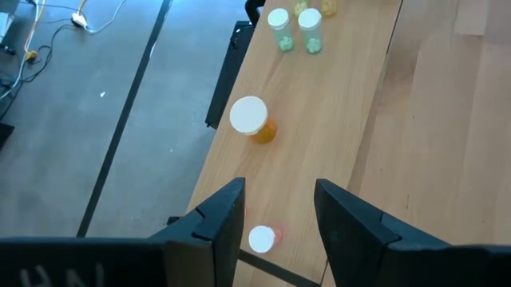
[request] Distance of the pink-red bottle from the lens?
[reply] about 26.9 cm
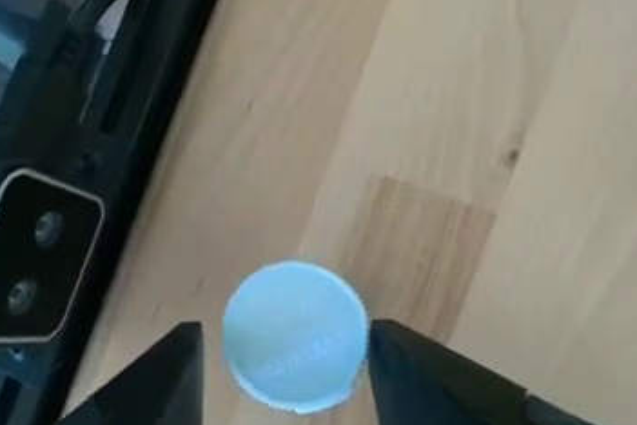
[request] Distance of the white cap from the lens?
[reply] about 10.6 cm
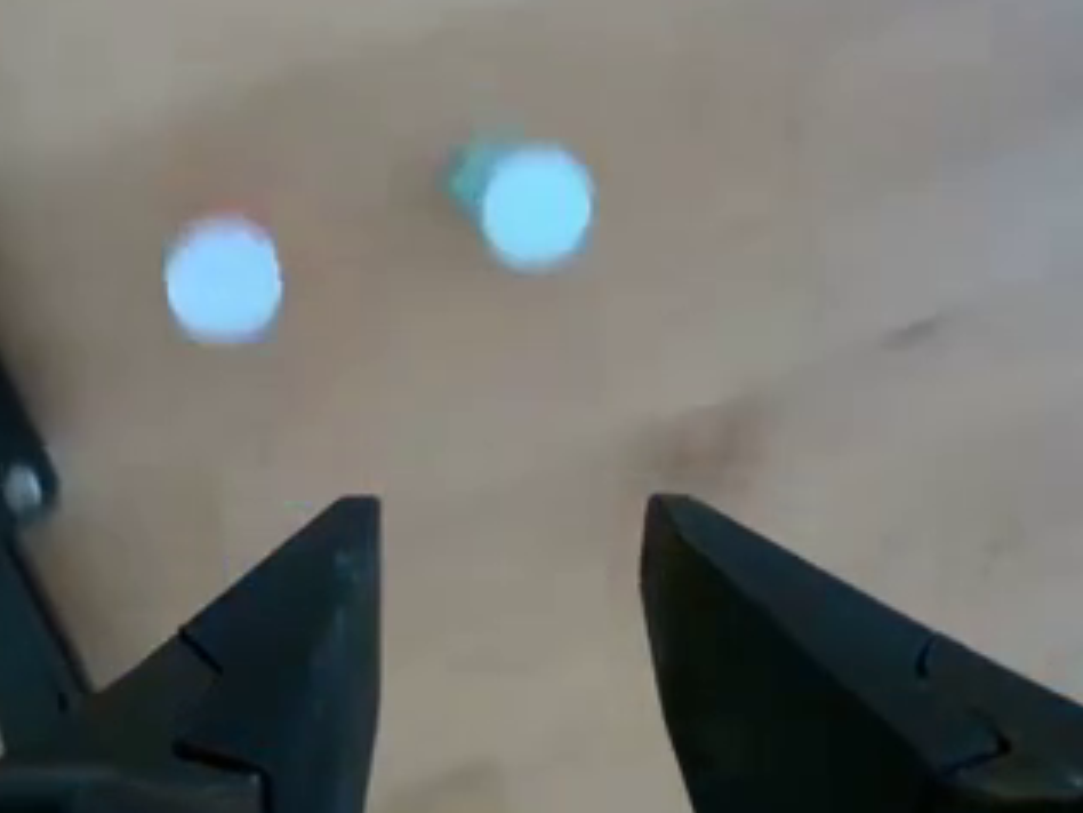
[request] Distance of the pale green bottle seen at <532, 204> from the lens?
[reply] about 26.1 cm
